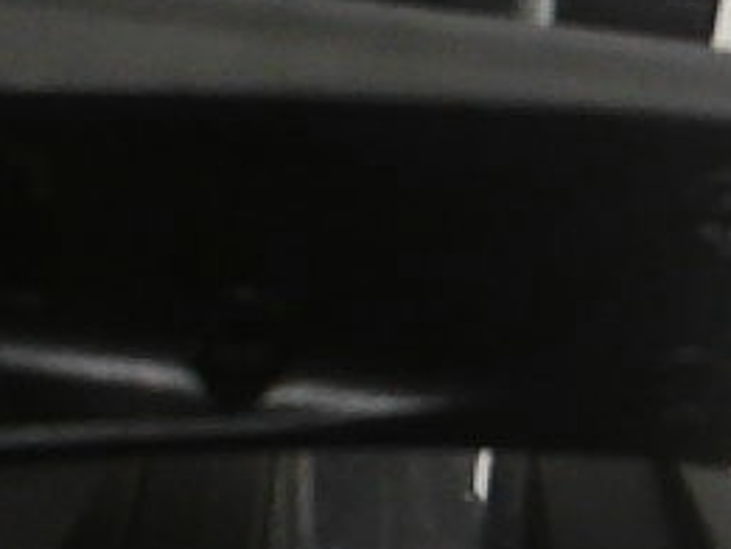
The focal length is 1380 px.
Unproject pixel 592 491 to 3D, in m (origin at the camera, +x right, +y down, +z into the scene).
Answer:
(0.015, 0.015, 0.096)

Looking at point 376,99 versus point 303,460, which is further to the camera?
point 303,460

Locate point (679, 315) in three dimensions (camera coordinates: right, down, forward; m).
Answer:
(0.015, 0.002, 0.067)

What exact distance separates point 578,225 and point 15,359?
2.7 cm

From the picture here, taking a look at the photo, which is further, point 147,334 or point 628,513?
point 628,513

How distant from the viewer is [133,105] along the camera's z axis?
0.204 ft

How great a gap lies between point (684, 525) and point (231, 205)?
0.04 meters

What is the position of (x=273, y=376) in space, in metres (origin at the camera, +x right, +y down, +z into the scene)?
(-0.004, 0.005, 0.067)

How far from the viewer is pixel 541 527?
0.310 ft

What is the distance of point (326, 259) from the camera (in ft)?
0.22

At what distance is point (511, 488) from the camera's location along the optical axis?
9.8cm

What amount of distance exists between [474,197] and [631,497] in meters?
0.04

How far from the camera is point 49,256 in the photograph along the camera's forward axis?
66 millimetres

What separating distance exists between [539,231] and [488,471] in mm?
35

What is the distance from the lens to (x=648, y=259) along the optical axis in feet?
0.22

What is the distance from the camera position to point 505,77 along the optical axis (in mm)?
64

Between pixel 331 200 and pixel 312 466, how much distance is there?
0.03m

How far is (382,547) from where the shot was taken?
0.315 feet

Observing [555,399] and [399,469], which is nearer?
[555,399]

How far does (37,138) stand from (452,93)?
1.9 centimetres

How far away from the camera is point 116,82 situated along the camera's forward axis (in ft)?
0.20
